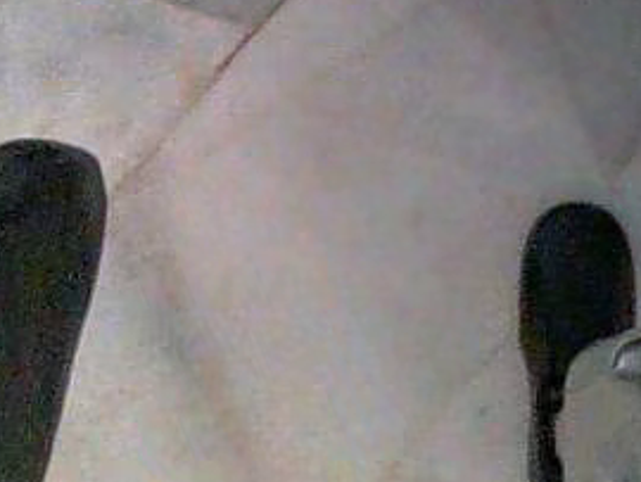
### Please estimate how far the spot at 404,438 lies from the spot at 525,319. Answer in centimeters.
about 11.1 cm

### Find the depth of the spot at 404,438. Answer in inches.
about 25.1 in

